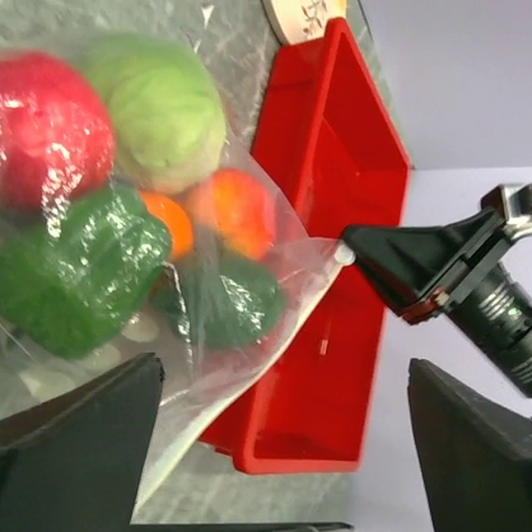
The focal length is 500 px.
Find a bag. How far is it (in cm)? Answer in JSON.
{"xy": [97, 204], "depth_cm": 23.6}
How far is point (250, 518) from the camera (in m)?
0.555
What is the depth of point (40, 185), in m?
0.223
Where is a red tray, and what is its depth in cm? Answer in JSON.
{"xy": [363, 183], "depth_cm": 72.4}
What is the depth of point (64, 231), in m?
0.225
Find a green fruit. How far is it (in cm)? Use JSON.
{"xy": [69, 280], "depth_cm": 22.4}
